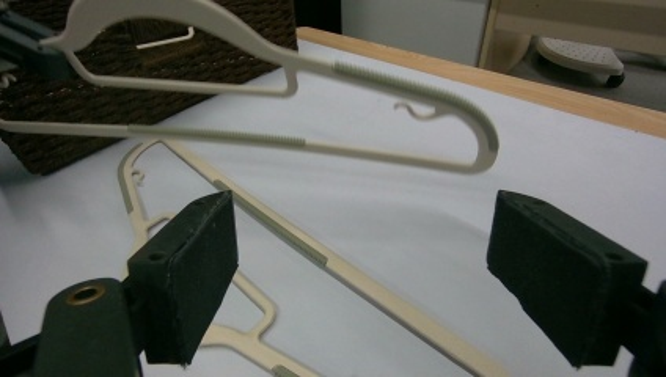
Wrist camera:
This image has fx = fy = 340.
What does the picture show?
A gripper's dark fingers are over a white surface with one pale plastic clothes hanger lying on it, another raised above it, and a dark woven basket behind.
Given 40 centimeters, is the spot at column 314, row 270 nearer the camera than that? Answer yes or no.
Yes
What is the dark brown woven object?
It looks like a wicker basket.
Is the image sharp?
No, it looks somewhat soft and grainy.
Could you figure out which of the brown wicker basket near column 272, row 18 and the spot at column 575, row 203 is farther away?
The brown wicker basket near column 272, row 18 is more distant.
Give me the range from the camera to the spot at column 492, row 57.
145.0 centimeters or so.
